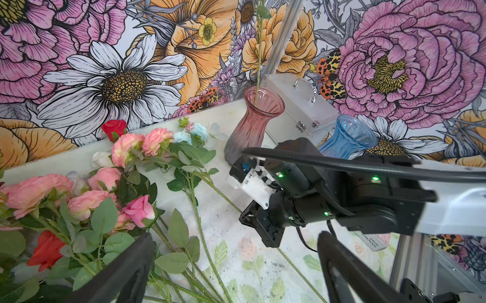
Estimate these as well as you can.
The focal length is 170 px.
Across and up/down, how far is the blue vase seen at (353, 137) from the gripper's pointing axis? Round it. The gripper should go 28 cm right and 8 cm down.
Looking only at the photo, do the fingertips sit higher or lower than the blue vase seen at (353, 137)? In the photo, the fingertips appear lower than the blue vase seen at (353, 137).
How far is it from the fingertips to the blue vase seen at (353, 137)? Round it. That's about 43 cm.
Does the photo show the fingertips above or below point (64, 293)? The fingertips appear above point (64, 293) in the photo.
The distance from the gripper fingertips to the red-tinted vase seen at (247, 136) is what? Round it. The gap is 35 cm.
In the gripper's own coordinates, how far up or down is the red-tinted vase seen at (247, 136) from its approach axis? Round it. The gripper should go 9 cm down.
